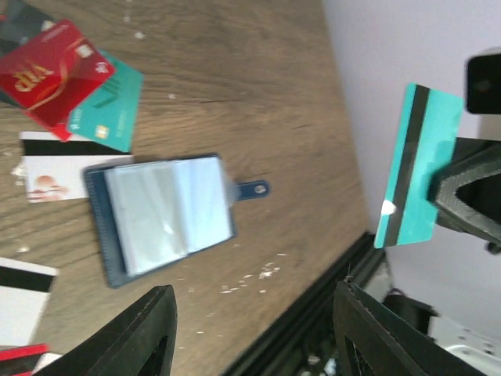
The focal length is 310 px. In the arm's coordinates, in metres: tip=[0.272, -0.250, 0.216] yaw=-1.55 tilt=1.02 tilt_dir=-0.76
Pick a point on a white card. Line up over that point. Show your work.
White card: pixel (55, 168)
Where the gripper would land: (50, 277)
Offset right in the image: about -0.007 m
Offset up in the image: about 0.084 m
Image right, in the arm's axes = (cos(yaw), sin(yaw)) = (cos(-1.55), sin(-1.55)) = (0.021, -1.000)
Image up, in the arm's axes = (-sin(yaw), cos(yaw)) = (1.000, 0.021)
Move = offset right * image right + offset up * image up = -0.007 * (0.021, -1.000) + 0.084 * (1.000, 0.021) = (0.084, 0.009) m
Target = tip + move = (0.272, -0.250) + (0.084, 0.009) = (0.356, -0.241) m
Length of the move = sqrt(0.084^2 + 0.009^2) = 0.084 m
Lined up to begin with (within 0.02 m)? 0.084 >= 0.02, so no
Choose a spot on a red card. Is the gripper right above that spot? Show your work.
Red card: pixel (55, 74)
Where the gripper would land: (50, 277)
Offset right in the image: about -0.018 m
Offset up in the image: about 0.159 m
Image right, in the arm's axes = (cos(yaw), sin(yaw)) = (cos(-1.55), sin(-1.55)) = (0.021, -1.000)
Image up, in the arm's axes = (-sin(yaw), cos(yaw)) = (1.000, 0.021)
Move = offset right * image right + offset up * image up = -0.018 * (0.021, -1.000) + 0.159 * (1.000, 0.021) = (0.159, 0.021) m
Target = tip + move = (0.272, -0.250) + (0.159, 0.021) = (0.431, -0.229) m
Length of the move = sqrt(0.159^2 + 0.021^2) = 0.160 m
Lined up (within 0.02 m)? 0.160 >= 0.02, so no
